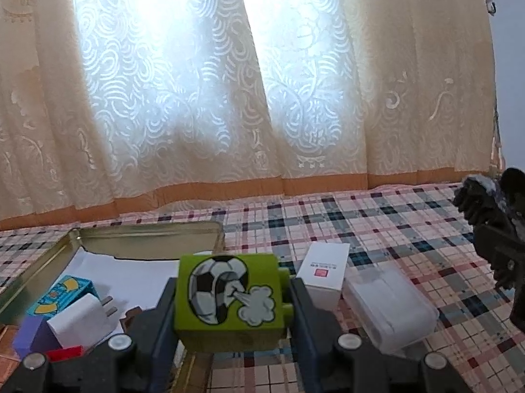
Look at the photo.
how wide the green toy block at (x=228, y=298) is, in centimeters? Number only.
3.8
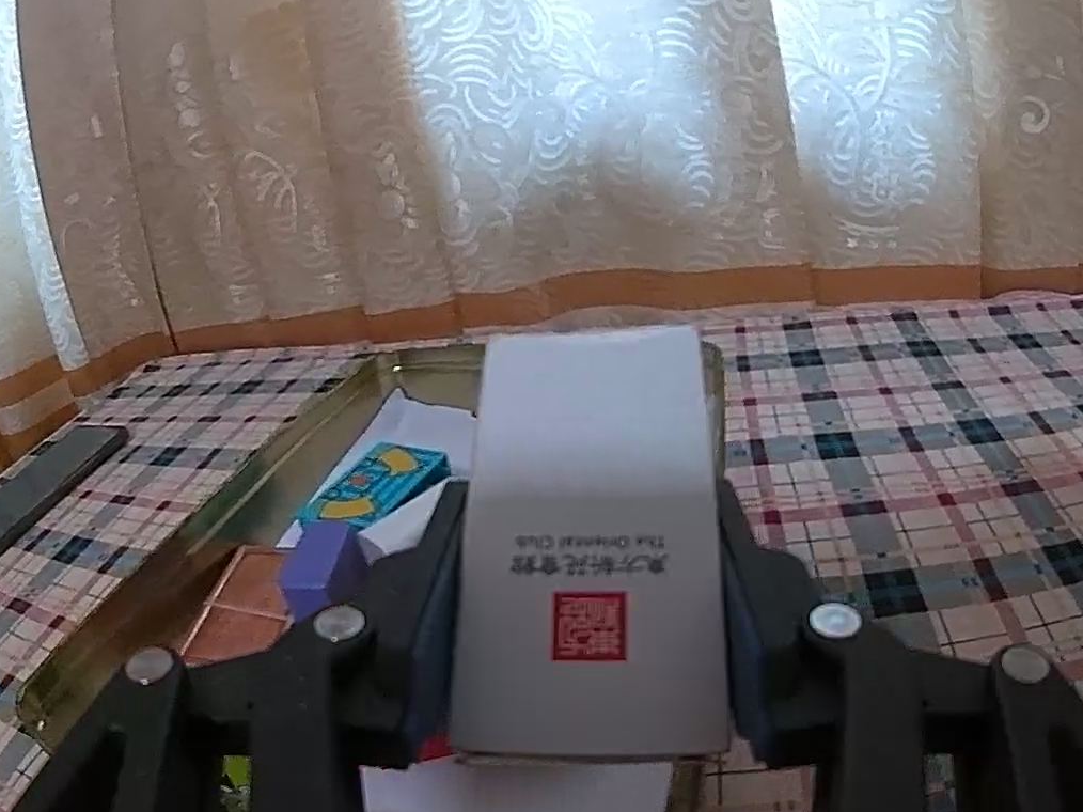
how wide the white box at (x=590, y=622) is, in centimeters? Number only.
3.9
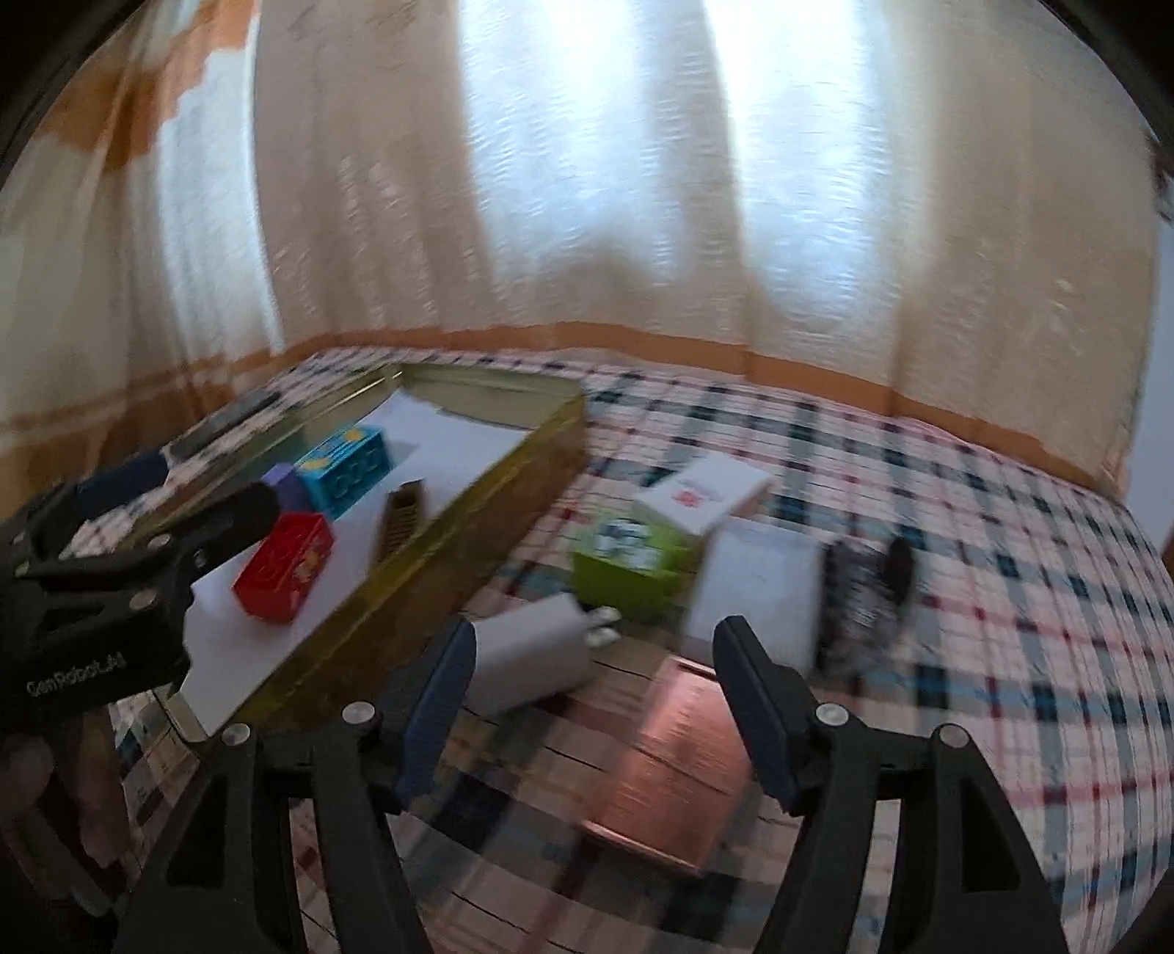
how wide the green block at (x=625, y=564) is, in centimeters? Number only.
4.6
